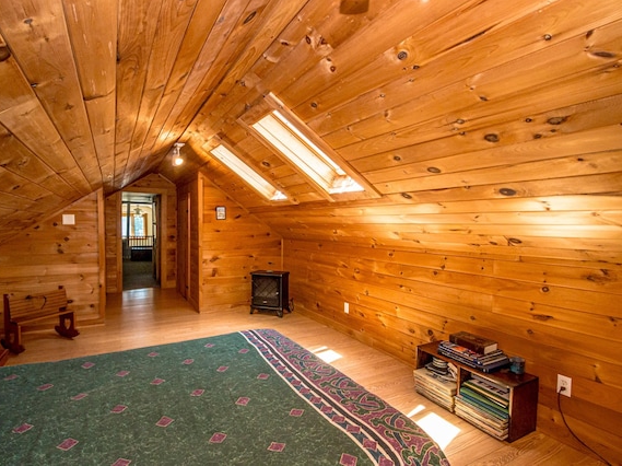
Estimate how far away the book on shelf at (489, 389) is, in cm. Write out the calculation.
Edge pixels: (466, 381), (509, 399)
Physical size: about 33.1 cm
Apparent size = sqrt((509 - 466)^2 + (399 - 381)^2) = 47 px
Focal length: about 340 px
Distance from the camera = focal length * physical size / apparent size = 340 * 33.1 / 47 = 239.4 cm
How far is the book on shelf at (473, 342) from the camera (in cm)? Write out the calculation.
Edge pixels: (449, 335), (497, 350)
Physical size: about 38.1 cm
Apparent size = sqrt((497 - 449)^2 + (350 - 335)^2) = 50 px
Distance from the camera = focal length * physical size / apparent size = 340 * 38.1 / 50 = 259.1 cm
